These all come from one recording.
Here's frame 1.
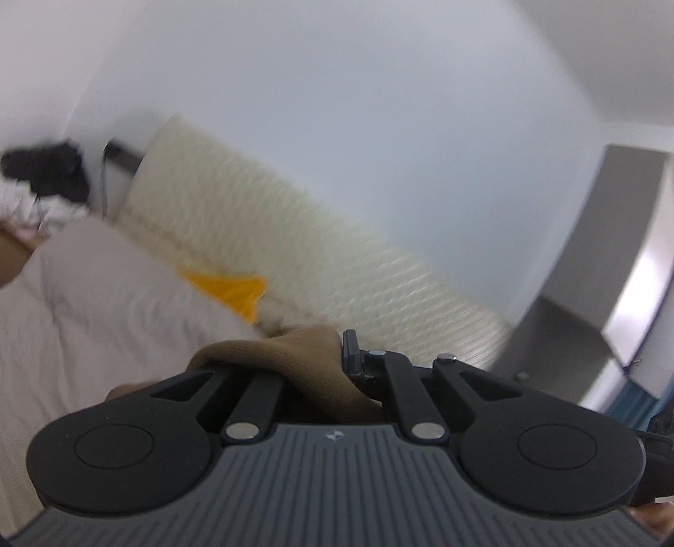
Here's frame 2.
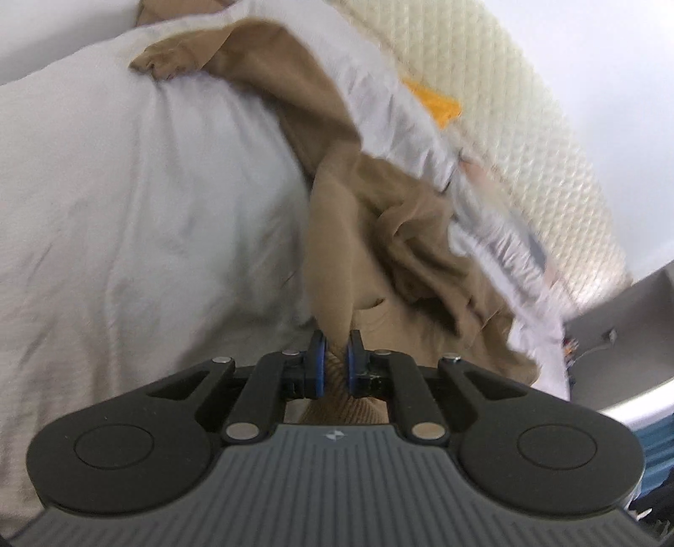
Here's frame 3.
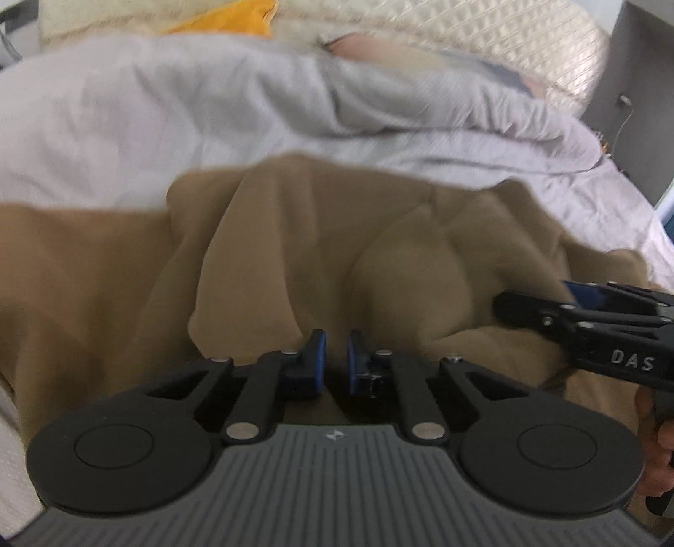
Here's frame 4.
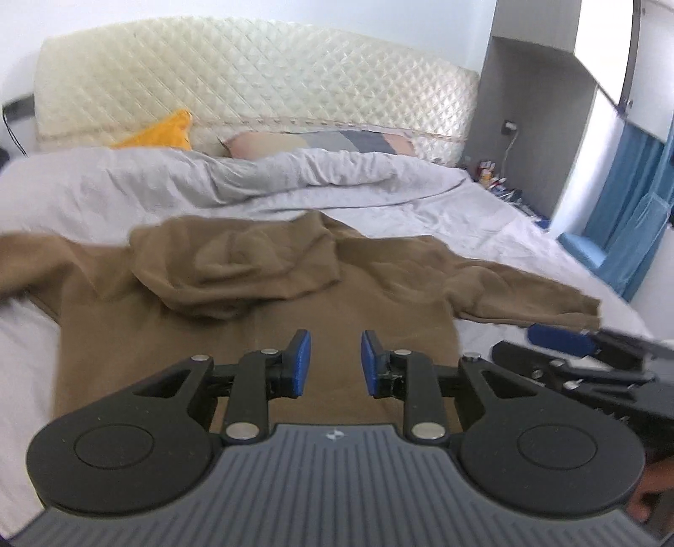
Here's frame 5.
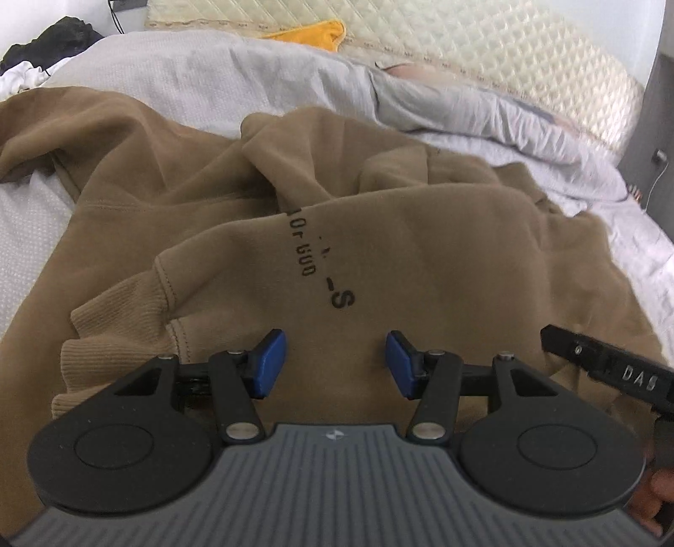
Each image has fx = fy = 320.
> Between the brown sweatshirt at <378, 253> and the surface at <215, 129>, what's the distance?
Estimated: 14.5 inches.
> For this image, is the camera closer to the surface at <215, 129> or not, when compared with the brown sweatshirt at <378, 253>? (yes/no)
no
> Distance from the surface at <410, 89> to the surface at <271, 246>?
About 18.1 inches, straight-line.
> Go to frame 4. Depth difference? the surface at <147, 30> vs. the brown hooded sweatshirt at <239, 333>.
Around 8.2 inches, I think.
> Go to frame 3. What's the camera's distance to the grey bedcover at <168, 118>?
12.6 inches or so.
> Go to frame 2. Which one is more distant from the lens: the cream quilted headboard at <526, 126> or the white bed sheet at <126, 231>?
That's the cream quilted headboard.
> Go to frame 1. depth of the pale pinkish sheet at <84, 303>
The depth is 22.3 inches.
